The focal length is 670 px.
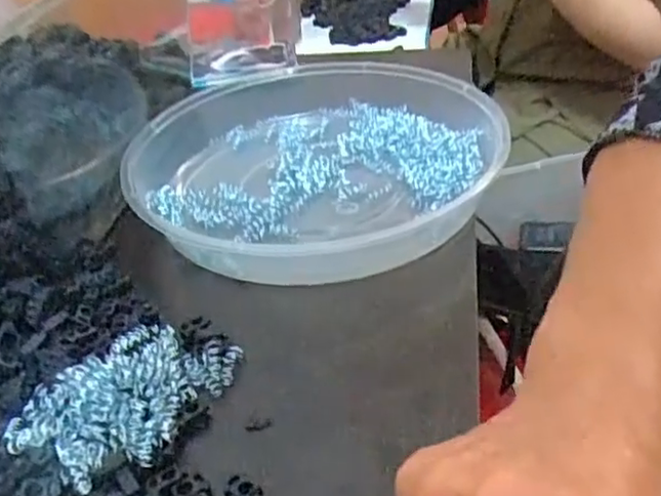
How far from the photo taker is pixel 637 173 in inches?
10.40

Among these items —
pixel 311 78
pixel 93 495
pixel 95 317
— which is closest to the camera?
pixel 93 495

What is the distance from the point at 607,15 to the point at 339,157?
1.588 ft

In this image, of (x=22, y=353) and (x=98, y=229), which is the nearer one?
(x=22, y=353)

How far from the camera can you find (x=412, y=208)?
40.2 centimetres

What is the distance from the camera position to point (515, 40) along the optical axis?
85.6 centimetres

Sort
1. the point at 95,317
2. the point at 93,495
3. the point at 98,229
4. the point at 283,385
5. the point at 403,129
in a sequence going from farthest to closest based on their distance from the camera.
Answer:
the point at 403,129 > the point at 98,229 > the point at 95,317 > the point at 283,385 > the point at 93,495

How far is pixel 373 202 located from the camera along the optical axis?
0.413 metres

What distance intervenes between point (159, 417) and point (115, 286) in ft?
0.354

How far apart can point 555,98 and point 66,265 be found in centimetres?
67.6

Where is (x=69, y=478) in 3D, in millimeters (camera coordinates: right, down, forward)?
(-99, 87, 257)

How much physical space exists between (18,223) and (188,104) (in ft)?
0.633

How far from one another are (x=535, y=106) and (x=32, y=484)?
77.0 cm

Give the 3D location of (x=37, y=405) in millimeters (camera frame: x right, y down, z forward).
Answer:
(-125, 67, 290)

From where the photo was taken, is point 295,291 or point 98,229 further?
point 98,229

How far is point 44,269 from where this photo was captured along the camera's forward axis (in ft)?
1.167

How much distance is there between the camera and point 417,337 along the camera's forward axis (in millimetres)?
336

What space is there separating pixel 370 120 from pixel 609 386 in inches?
12.89

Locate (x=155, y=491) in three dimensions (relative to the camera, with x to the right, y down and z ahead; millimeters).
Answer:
(-67, 93, 258)

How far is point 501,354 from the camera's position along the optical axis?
487 mm

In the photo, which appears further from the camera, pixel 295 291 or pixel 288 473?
pixel 295 291

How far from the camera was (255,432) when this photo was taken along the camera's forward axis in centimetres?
28.7

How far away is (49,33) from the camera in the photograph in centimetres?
40.2
